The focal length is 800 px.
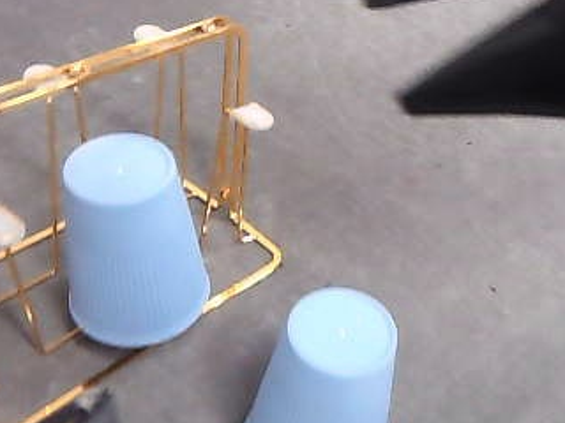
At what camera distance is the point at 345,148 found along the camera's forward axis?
72.8 cm

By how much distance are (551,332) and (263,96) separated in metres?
0.353

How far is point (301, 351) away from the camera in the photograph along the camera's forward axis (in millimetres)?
399

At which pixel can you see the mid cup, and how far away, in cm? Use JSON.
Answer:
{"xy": [131, 240], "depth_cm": 44.5}

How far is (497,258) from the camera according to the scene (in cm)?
64.3

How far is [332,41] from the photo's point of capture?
0.864 metres

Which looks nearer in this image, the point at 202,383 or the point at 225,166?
the point at 202,383

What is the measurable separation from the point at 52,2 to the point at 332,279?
0.441 meters

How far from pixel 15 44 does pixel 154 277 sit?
16.10 inches

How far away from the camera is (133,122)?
0.722 metres

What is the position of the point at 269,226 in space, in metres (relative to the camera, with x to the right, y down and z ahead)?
(-0.010, 0.012, 0.644)

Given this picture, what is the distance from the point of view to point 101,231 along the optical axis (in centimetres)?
44.2

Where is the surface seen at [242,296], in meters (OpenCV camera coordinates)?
(-0.028, 0.062, 0.587)

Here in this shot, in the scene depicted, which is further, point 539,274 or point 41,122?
point 41,122

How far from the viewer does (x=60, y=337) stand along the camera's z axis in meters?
0.545

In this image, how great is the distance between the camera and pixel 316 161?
0.711m

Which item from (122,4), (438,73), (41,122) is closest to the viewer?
(438,73)

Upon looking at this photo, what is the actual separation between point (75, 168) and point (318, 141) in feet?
1.052
